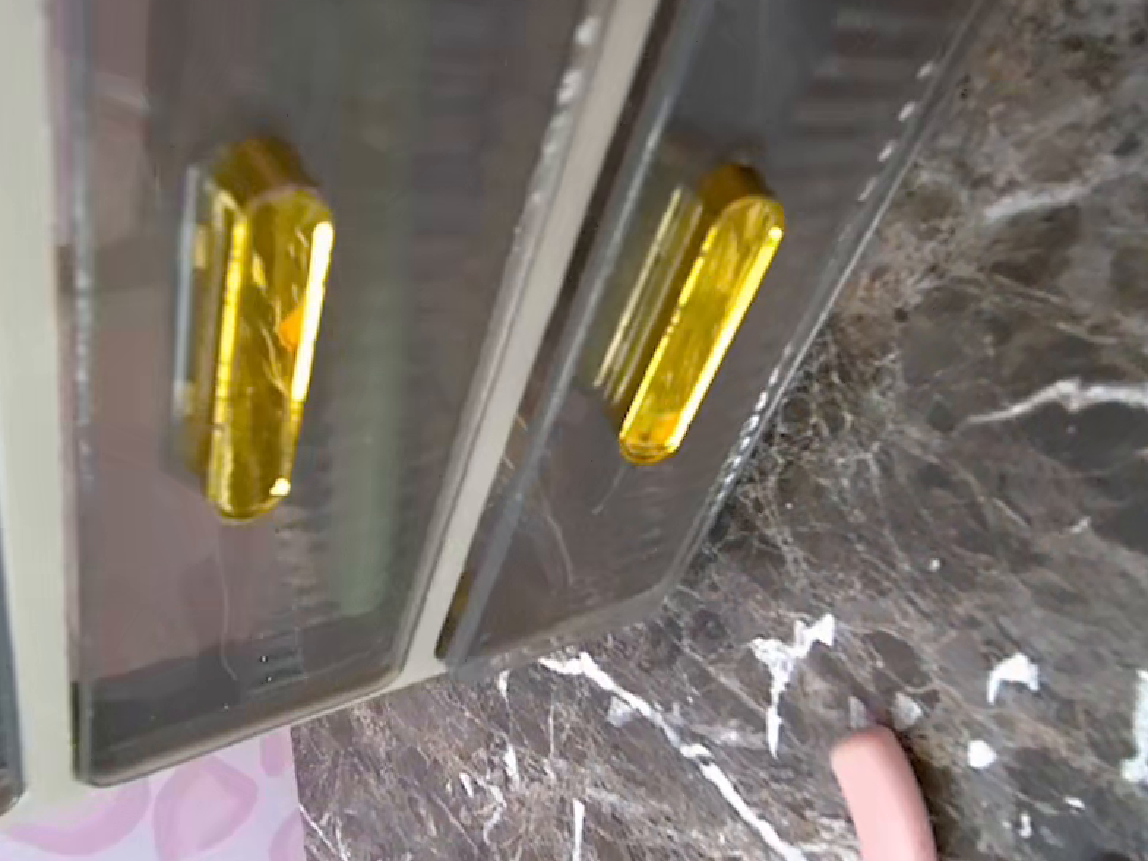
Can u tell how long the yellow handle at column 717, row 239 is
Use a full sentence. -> Based on the photo, the length of the yellow handle at column 717, row 239 is estimated at 49 mm.
